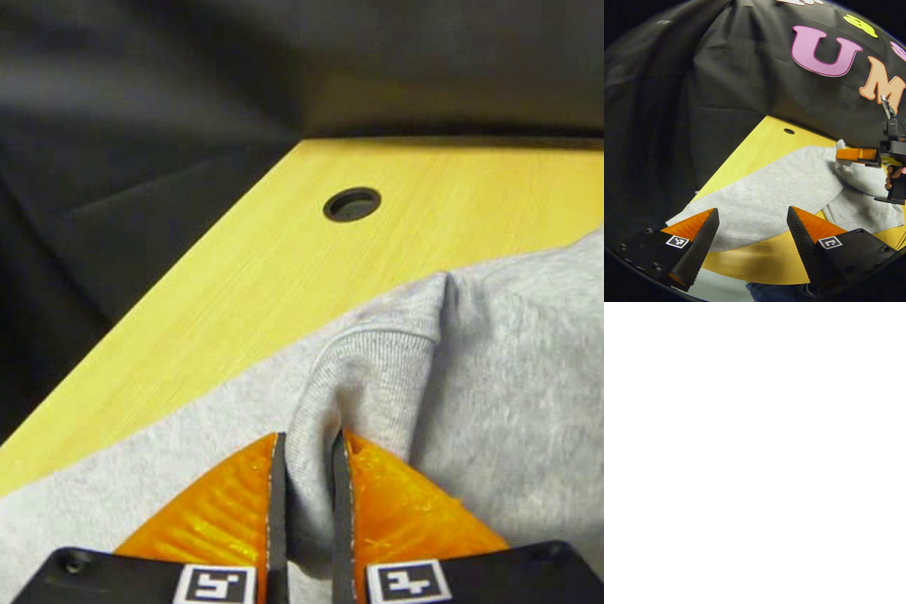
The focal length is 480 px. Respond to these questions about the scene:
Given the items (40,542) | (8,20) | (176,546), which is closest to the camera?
(176,546)

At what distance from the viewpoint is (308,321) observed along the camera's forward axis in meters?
0.321

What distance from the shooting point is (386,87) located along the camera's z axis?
42.1 cm

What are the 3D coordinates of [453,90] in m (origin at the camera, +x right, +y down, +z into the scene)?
(0.152, -0.233, 0.398)

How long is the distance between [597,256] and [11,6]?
2.309 ft

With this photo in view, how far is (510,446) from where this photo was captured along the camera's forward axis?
0.187 metres

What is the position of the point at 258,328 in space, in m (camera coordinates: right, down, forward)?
(-0.030, 0.022, 0.328)

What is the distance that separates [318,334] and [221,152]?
13.49 inches

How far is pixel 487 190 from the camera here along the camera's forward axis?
1.250 ft

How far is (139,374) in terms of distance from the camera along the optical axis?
32.5 centimetres

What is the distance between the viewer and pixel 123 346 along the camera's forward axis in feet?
1.167

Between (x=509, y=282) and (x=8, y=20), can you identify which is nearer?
(x=509, y=282)

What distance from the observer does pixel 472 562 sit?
0.070 m

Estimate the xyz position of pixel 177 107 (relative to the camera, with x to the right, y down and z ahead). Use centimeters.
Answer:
(-14.8, -25.5, 48.6)

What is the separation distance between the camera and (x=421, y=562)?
0.241 ft

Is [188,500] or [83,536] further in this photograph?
[83,536]

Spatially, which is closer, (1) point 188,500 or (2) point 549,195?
(1) point 188,500

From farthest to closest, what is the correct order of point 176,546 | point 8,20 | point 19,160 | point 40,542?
point 19,160, point 8,20, point 40,542, point 176,546

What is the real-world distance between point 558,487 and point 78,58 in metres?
0.646

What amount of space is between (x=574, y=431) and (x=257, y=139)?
1.529 feet

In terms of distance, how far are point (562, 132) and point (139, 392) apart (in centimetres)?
47.5

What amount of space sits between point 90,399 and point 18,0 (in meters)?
0.549

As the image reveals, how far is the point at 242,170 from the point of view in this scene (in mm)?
541
